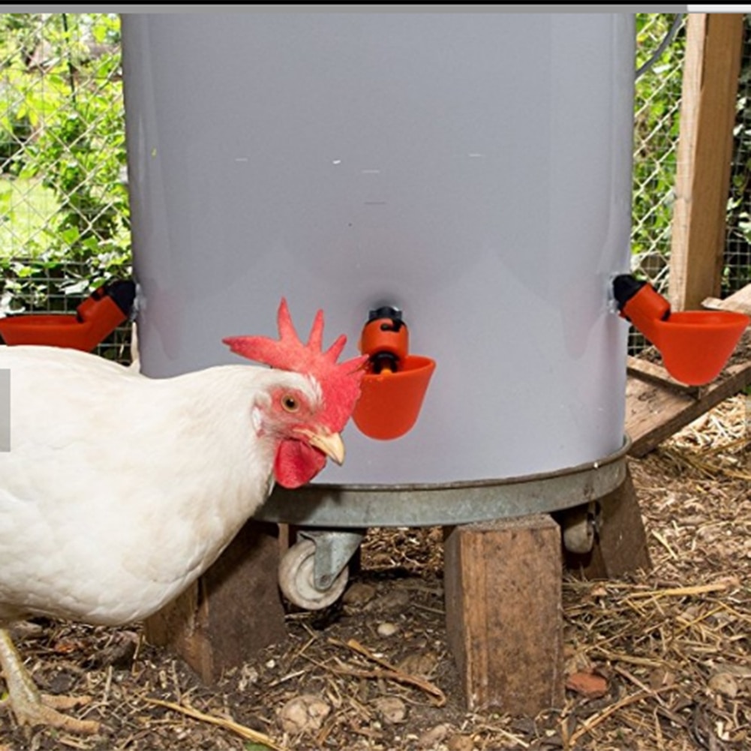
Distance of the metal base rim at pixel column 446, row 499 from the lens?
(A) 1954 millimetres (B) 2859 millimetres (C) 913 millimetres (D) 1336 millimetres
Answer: (D)
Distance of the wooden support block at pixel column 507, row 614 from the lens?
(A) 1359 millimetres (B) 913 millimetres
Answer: (A)
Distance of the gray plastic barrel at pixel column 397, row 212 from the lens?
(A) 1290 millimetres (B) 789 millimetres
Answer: (A)
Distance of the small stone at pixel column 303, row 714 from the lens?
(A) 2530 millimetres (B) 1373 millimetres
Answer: (B)
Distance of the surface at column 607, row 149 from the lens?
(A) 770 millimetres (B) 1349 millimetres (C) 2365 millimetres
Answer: (B)
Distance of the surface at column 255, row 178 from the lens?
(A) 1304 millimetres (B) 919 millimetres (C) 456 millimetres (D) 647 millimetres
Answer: (A)
